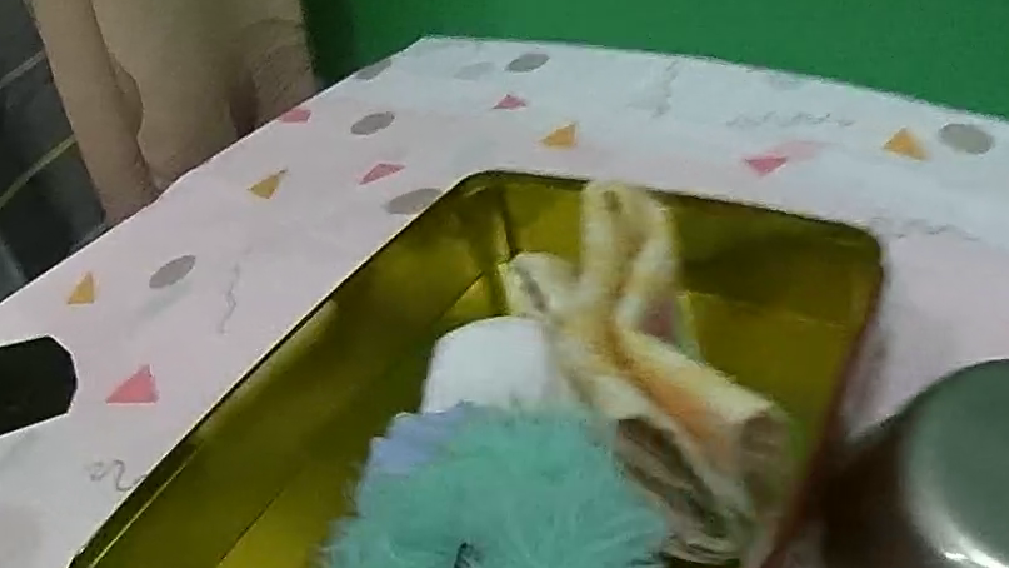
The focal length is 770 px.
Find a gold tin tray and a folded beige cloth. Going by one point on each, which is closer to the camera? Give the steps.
Gold tin tray: at (268, 488), depth: about 25.9 cm
Folded beige cloth: at (655, 363), depth: about 19.8 cm
Comparison: 19.8 < 25.9
Closer to the camera: folded beige cloth
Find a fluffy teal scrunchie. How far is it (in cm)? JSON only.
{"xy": [499, 563], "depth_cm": 11.1}
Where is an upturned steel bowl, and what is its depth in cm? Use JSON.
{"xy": [1005, 538], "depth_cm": 16.2}
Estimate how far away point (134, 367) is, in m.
0.342
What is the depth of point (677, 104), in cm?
44.4
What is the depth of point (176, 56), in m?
0.525
